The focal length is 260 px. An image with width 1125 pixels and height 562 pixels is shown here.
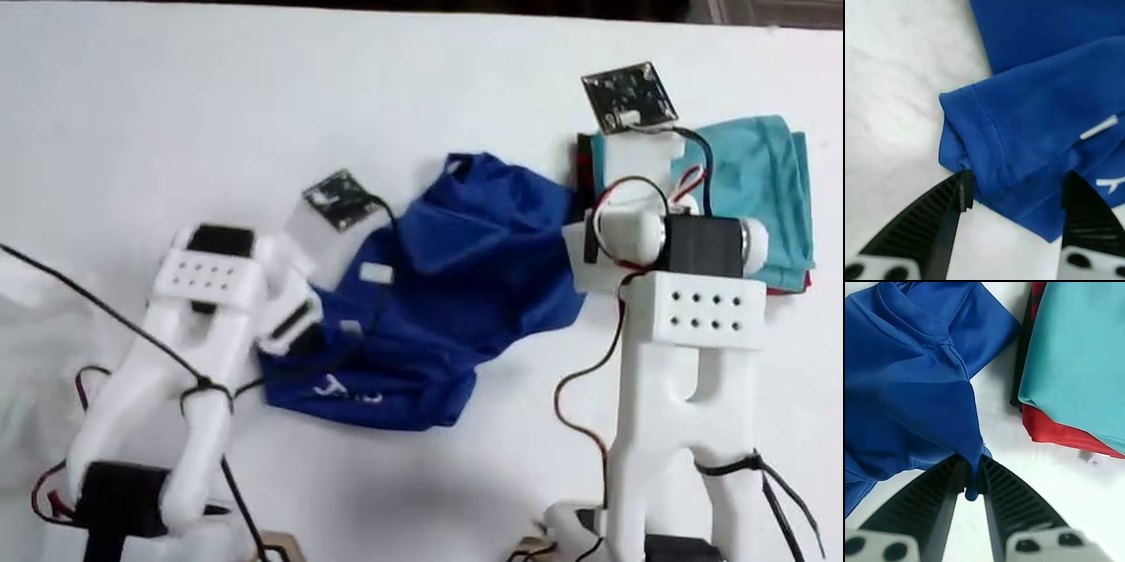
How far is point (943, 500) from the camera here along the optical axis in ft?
0.33

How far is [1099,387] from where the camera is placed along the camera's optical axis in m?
0.20

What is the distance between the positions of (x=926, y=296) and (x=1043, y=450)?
0.570 ft

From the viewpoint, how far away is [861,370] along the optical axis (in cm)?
20.4

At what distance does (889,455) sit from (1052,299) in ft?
0.58

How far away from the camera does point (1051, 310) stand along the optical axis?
8.08 inches

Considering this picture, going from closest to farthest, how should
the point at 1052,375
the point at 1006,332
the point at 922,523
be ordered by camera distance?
the point at 922,523
the point at 1052,375
the point at 1006,332

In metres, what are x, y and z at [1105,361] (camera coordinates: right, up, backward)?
(0.093, 0.047, -0.203)

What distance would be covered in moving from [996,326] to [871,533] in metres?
0.20

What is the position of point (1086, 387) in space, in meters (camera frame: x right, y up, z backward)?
(0.076, 0.026, -0.197)

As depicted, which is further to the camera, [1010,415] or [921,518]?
[1010,415]

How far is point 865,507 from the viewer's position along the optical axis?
0.788 ft

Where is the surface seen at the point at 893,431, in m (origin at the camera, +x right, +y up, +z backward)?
(-0.070, -0.007, -0.204)

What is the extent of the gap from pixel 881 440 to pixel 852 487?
48 millimetres

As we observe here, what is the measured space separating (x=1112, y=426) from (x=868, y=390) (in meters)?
0.18

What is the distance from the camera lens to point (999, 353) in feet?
0.79

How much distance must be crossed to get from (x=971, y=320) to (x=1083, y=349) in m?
0.10

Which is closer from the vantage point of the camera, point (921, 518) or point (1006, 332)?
point (921, 518)

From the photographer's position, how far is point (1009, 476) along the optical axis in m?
0.12

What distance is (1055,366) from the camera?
195 millimetres

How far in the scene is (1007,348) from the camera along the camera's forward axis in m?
0.25

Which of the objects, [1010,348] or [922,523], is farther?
[1010,348]

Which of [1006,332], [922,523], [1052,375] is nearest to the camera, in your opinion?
[922,523]
